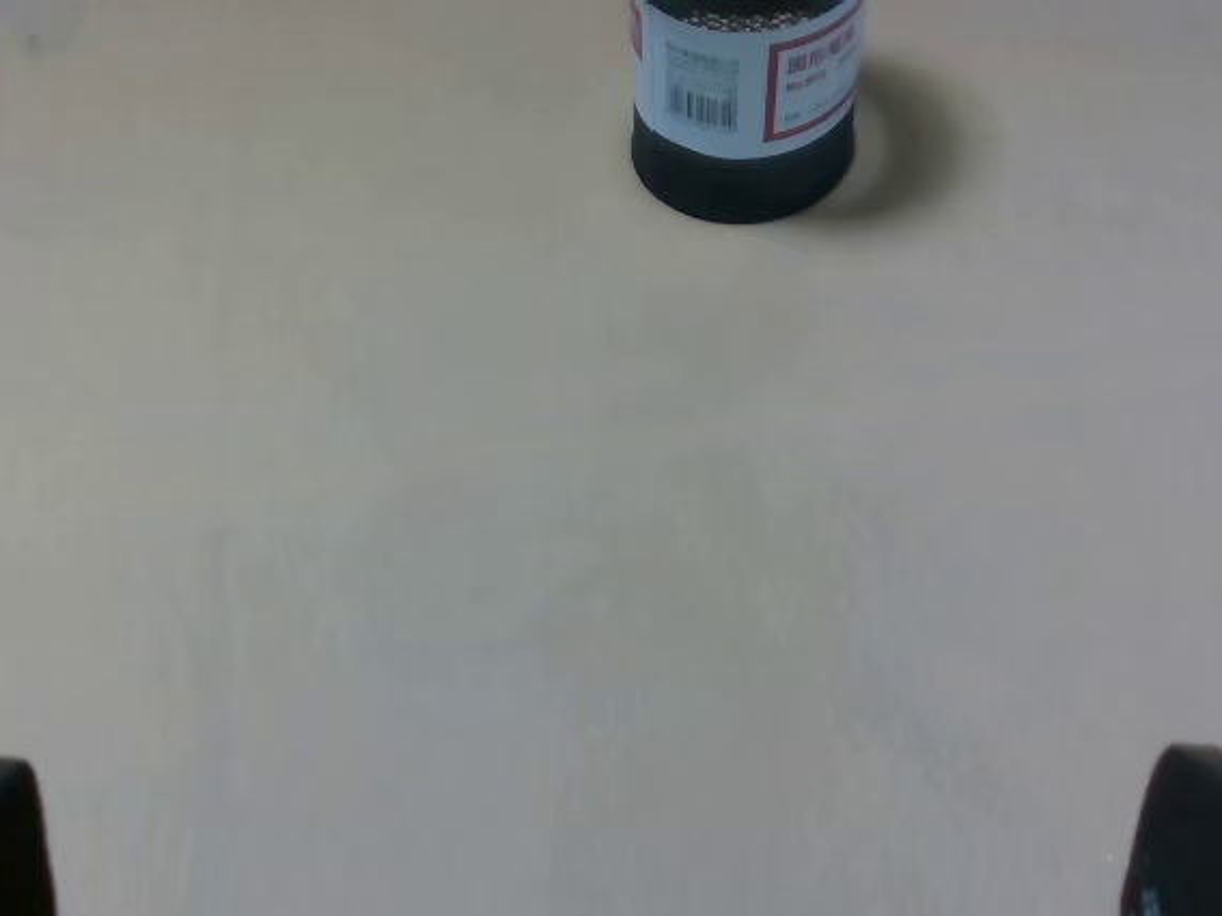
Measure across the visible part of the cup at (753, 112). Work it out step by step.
Actual size ≈ 7.4 cm
Opposite edges: (634, 112), (852, 112)
Apparent size = 852 − 634 = 218 px
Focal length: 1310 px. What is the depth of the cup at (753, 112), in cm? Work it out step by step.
Distance = focal length × actual size / apparent size = 1310 × 7.4 / 218 = 44.5 cm
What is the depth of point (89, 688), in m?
0.392
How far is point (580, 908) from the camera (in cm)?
34.5
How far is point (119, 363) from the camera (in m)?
0.456
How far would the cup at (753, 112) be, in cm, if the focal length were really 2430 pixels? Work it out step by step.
Distance = focal length × actual size / apparent size = 2430 × 7.4 / 218 = 82.5 cm
